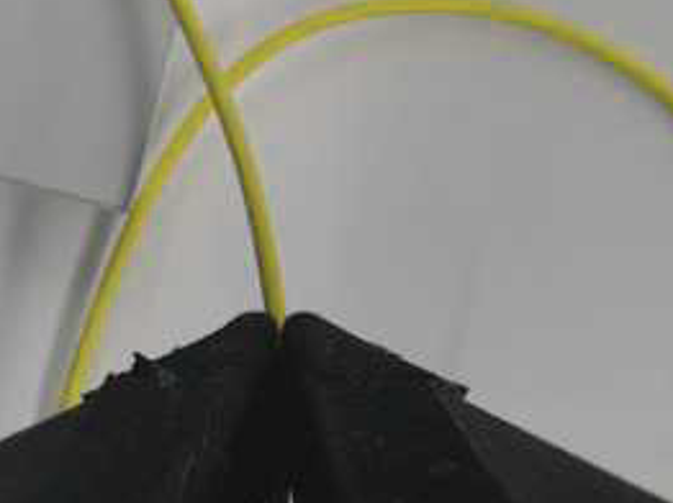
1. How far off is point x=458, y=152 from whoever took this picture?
220 millimetres
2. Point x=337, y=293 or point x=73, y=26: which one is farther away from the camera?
Point x=337, y=293
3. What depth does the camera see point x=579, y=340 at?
225 millimetres
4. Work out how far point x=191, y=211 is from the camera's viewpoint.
216 millimetres
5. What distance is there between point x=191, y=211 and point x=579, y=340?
56 millimetres
